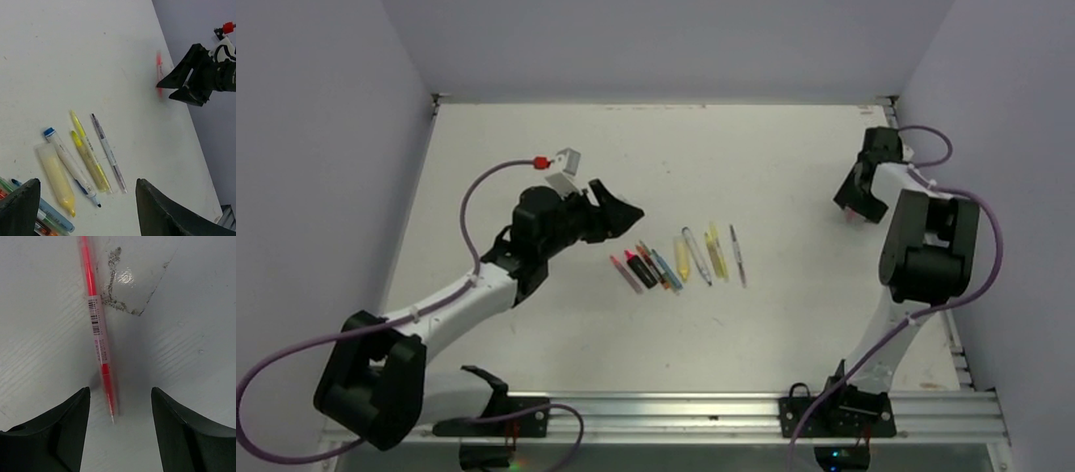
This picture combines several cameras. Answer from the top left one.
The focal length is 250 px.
<question>Is the fat yellow highlighter at (57, 182) leftwards compared to the claw?
Options: No | Yes</question>
<answer>Yes</answer>
<question>Moving forward 200 mm along where it's aimed, does the hand stay short of the fat yellow highlighter at (57, 182)?
Options: Yes | No</question>
<answer>No</answer>
